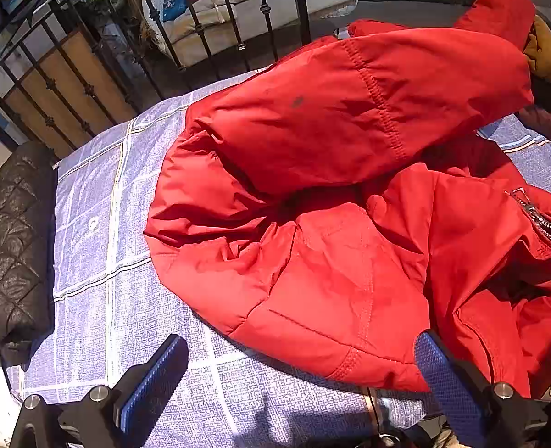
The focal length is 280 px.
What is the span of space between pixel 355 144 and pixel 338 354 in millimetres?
155

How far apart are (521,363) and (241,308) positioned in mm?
191

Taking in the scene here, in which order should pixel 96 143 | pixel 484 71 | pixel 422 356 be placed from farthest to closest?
pixel 96 143
pixel 484 71
pixel 422 356

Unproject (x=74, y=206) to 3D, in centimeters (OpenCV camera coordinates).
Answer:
(-39.8, -4.5, 45.4)

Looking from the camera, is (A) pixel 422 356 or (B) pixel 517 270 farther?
(B) pixel 517 270

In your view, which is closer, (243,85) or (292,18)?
(243,85)

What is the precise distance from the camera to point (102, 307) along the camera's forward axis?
0.325 m

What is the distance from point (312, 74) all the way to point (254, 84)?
44mm

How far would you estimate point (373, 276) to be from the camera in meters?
0.211

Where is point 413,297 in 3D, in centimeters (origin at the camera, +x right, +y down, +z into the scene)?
(9.7, 5.1, 17.9)

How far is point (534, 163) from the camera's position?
0.928 ft

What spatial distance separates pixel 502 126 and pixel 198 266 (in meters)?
0.478

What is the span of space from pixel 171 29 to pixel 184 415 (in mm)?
1472

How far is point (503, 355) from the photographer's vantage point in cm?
10.6

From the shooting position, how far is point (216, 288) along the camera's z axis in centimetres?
19.0

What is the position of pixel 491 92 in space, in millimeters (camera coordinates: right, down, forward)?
(167, -113, 159)

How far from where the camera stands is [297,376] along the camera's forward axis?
0.234 m

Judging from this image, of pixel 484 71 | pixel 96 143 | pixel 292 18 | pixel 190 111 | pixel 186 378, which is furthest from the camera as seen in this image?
pixel 292 18

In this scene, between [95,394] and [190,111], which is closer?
[95,394]

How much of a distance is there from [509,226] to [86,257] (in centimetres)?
51.1

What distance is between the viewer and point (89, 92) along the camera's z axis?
749 millimetres

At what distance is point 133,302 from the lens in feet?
1.036

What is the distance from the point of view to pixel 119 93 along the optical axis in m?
0.821
